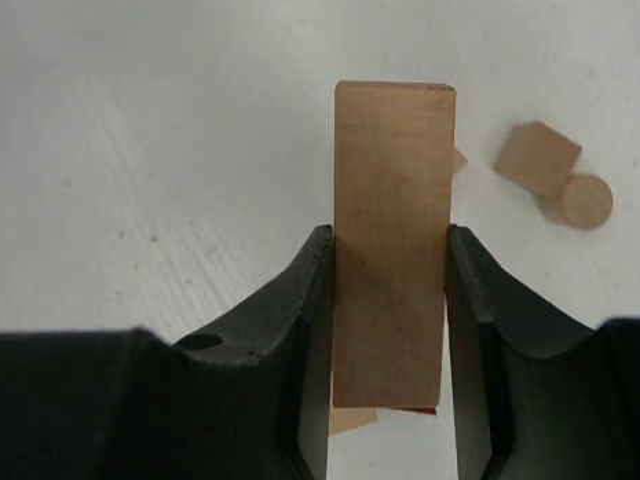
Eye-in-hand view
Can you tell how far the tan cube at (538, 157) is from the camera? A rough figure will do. 0.27 m.
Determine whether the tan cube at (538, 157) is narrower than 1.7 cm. No.
